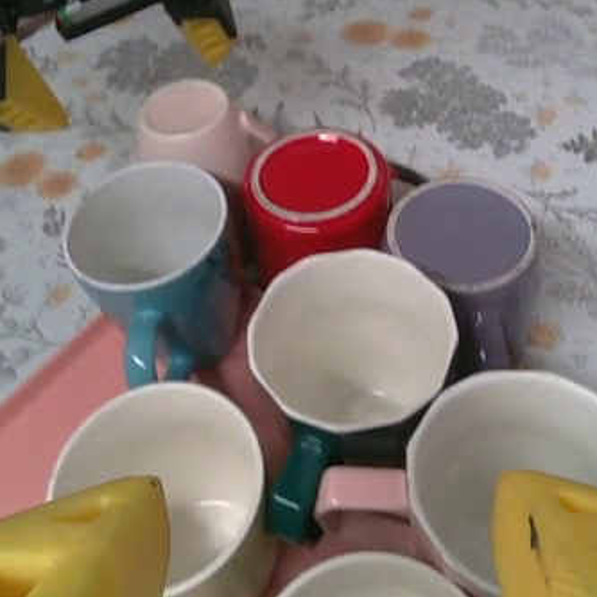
Input: An arrow in the image starts at the pink mug seen at x=501, y=420 and ends at the teal mug seen at x=149, y=248. Ignoring vertical movement, which way does it point, right or left? Answer in JSON.
Output: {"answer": "left"}
Input: When the wrist drifts left in the image from above the teal mug seen at x=149, y=248, is it going away from or toward the pink mug seen at x=501, y=420? Answer in JSON.
Output: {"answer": "away from"}
Input: Cropping in from just one edge, from which edge, top or bottom, would the teal mug seen at x=149, y=248 survive longer than the pink mug seen at x=501, y=420? Answer in JSON.
Output: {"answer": "bottom"}
